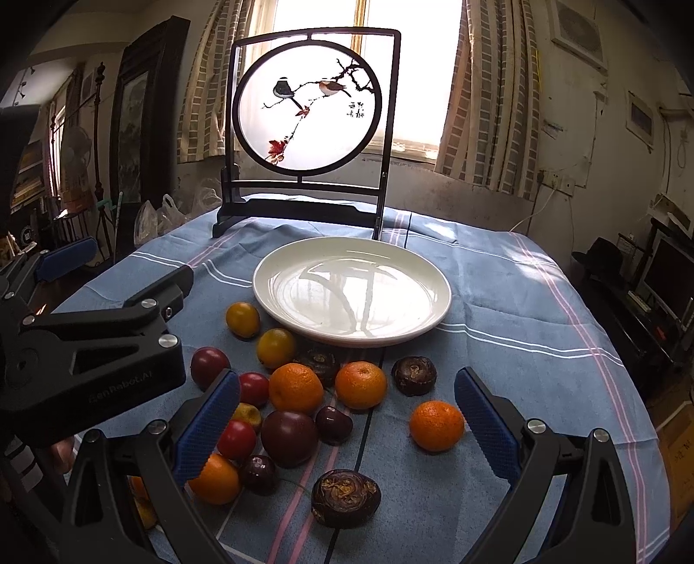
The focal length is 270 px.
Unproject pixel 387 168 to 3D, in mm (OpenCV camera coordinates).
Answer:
(72, -240, 460)

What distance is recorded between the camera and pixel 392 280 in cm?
39.0

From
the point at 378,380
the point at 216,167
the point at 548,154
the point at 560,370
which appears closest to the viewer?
the point at 378,380

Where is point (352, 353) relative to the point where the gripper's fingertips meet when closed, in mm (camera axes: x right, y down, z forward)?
(3, 23, 141)

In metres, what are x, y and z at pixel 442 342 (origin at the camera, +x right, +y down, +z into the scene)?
(0.107, 0.054, 0.290)

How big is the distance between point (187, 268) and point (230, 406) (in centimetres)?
7.6

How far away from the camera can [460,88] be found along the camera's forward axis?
721 mm

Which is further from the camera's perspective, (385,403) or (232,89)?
(232,89)

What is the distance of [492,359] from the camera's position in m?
0.272

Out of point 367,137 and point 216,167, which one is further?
point 216,167

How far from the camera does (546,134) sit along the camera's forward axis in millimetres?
780

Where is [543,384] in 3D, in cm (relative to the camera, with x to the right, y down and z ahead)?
(22.3, 10.2, 23.5)

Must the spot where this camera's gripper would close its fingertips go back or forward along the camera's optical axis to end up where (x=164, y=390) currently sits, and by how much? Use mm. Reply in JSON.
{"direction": "back", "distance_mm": 56}

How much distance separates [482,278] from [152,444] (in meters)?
0.493

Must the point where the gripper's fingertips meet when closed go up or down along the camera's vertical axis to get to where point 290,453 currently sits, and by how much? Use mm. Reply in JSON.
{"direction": "down", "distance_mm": 69}

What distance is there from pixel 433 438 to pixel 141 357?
0.608 feet

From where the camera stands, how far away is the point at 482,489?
14.5 centimetres

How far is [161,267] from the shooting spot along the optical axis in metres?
0.378

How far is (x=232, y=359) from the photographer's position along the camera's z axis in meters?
0.246

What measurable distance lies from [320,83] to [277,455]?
1.853ft

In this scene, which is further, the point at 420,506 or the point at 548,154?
the point at 548,154

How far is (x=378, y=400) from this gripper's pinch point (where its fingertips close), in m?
0.094

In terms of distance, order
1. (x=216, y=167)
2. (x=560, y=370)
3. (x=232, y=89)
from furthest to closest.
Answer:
(x=216, y=167)
(x=232, y=89)
(x=560, y=370)

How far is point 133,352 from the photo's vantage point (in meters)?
0.067

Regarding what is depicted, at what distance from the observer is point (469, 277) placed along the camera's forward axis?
1.432 feet

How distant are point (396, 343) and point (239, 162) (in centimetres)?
136.6

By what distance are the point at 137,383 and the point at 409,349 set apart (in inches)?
10.13
